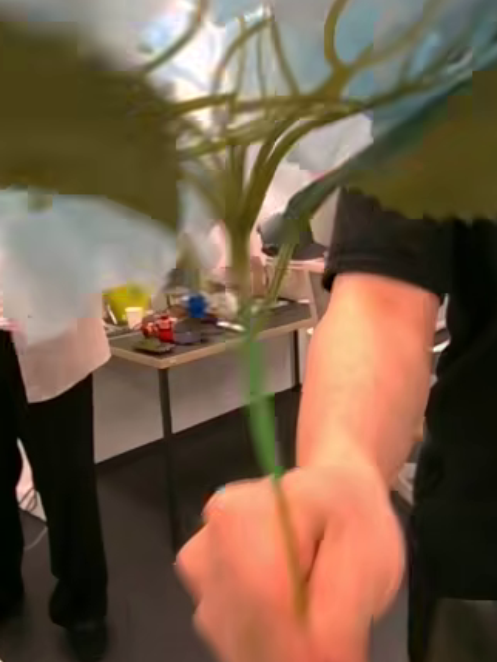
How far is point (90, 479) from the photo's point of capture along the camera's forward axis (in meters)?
1.65

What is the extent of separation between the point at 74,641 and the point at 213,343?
1025mm

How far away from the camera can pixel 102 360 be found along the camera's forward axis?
1.59m

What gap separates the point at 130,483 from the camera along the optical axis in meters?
2.60

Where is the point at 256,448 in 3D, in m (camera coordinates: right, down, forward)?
(0.036, 0.554, 2.898)

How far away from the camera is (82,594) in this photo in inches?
66.84

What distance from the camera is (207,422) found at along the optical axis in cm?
320.7

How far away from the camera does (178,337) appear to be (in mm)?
2239

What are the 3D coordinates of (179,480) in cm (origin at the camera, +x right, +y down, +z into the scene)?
(-29.8, 64.6, 261.3)

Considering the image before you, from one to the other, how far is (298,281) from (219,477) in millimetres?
956

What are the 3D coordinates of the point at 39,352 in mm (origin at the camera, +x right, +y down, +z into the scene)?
(-526, 55, 1489)

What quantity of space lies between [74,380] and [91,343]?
105 mm

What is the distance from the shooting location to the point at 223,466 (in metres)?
2.73

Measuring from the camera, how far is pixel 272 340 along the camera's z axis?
3.36 metres

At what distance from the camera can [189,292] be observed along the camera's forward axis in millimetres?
2682

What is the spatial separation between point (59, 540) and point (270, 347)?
6.212 ft
